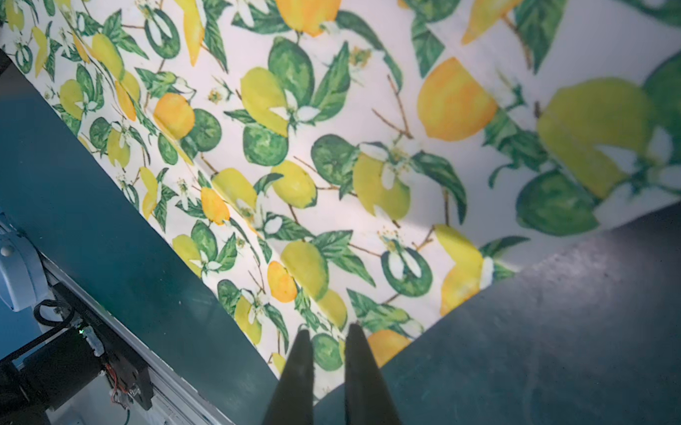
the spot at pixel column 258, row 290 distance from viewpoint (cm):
18.4
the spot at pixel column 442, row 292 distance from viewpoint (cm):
12.6
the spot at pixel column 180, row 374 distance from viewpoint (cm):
31.2
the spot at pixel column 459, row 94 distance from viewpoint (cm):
9.5
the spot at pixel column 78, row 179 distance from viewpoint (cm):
27.6
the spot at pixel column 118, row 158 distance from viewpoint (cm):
20.8
